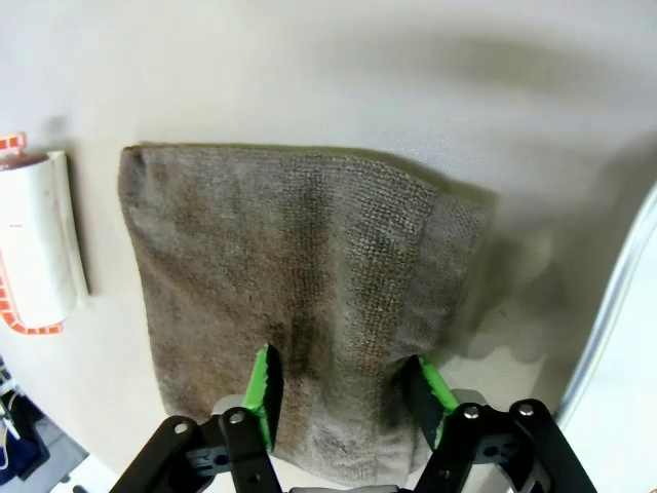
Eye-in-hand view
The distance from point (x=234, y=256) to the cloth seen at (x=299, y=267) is 1.2 inches.
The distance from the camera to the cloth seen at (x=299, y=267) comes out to 5.7 inches.
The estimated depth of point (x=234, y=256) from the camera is 6.1 inches.
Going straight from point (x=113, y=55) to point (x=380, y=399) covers 8.2 inches.
